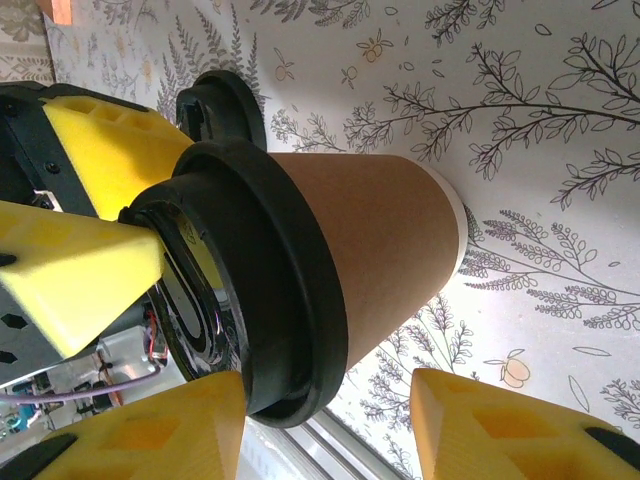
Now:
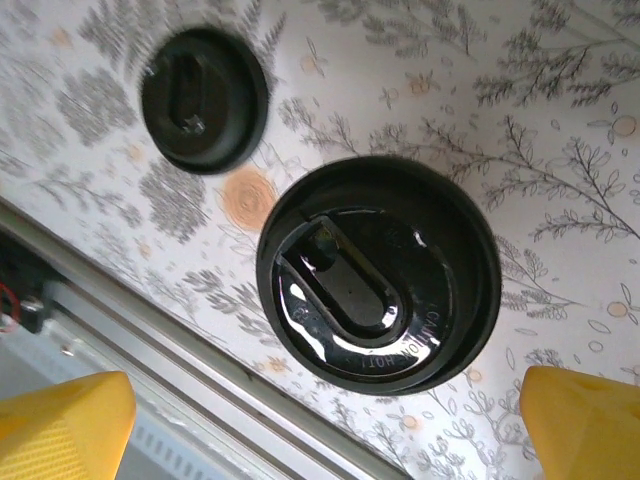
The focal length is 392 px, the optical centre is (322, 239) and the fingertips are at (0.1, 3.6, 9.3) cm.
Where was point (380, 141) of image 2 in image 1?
[354, 129]
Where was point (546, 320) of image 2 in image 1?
[618, 331]
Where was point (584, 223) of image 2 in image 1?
[636, 165]
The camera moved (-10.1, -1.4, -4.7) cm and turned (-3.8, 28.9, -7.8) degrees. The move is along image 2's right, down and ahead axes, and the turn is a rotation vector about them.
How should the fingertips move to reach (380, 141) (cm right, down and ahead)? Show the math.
In image 1: (354, 129)
Lens distortion: small
Corrected for the turn = (354, 129) rotated by (3.8, -28.9, 7.8) degrees = (164, 81)
Disparity in x = 164 − 380 = -216 px
Pixels from centre = 164 − 322 = -158 px
Depth = (focal length × move right − pixels from centre × move ahead) / disparity = (392 × (-10.1) − (-158) × (-4.7)) / (-216) = (-3959.2 − 742.6) / (-216) = -4701.8 / (-216) = 21.8 cm
Right of the camera = (x − centre x) × depth / focal length = (380 − 322) × 21.8 / 392 = 3.2 cm
Down from the camera = (y − centre y) × depth / focal length = (141 − 239) × 21.8 / 392 = -5.5 cm
From the fingertips = (right, down, depth) − fingertips = (3.2, -5.5, 21.8) − (0.1, 3.6, 9.3) = (3.1, -9.1, 12.5) cm
Would closing now pinch that exact spot? no
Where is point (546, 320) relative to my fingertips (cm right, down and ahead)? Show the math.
In image 1: (618, 331)
Lens distortion: small
Corrected for the turn = (618, 331) rotated by (3.8, -28.9, 7.8) degrees = (367, 308)
Disparity in x = 367 − 546 = -179 px
Pixels from centre = 367 − 322 = 45 px
Depth = (focal length × move right − pixels from centre × move ahead) / disparity = (392 × (-10.1) − 45 × (-4.7)) / (-179) = (-3959.2 − (-211.5)) / (-179) = -3747.7 / (-179) = 20.9 cm
Right of the camera ≈ 12.1 cm
Down from the camera ≈ 4.4 cm
From the fingertips = (right, down, depth) − fingertips = (12.1, 4.4, 20.9) − (0.1, 3.6, 9.3) = (12.0, 0.8, 11.6) cm
Would closing now pinch that exact spot? no
